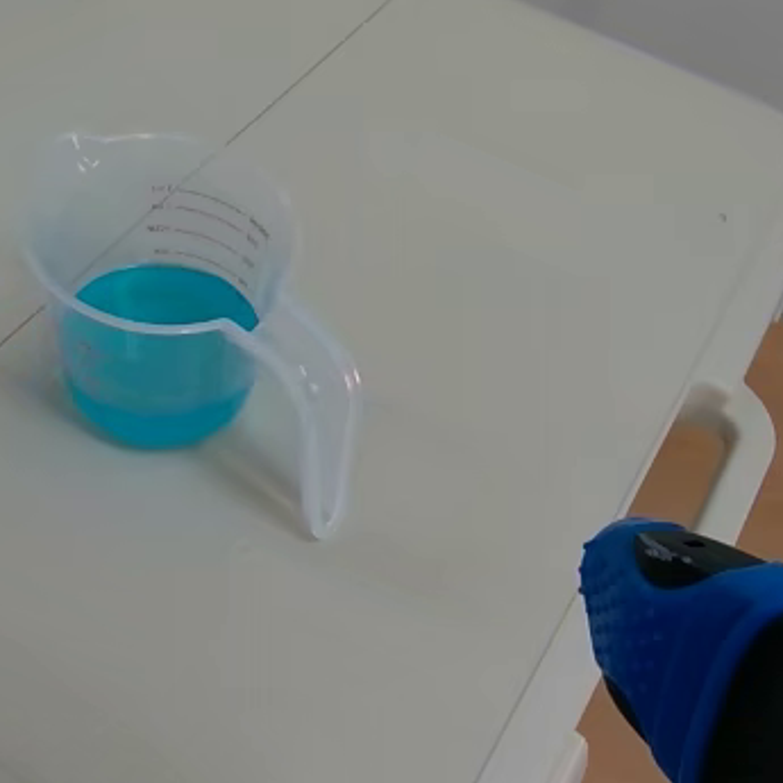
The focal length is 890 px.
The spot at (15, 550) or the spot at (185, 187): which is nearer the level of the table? the spot at (15, 550)
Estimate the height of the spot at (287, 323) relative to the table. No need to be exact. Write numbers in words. seventy-six millimetres
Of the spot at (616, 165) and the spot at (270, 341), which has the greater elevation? the spot at (270, 341)
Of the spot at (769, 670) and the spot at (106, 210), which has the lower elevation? the spot at (106, 210)
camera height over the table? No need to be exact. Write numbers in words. three hundred three millimetres
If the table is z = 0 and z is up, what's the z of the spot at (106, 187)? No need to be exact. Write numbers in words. sixty-nine millimetres
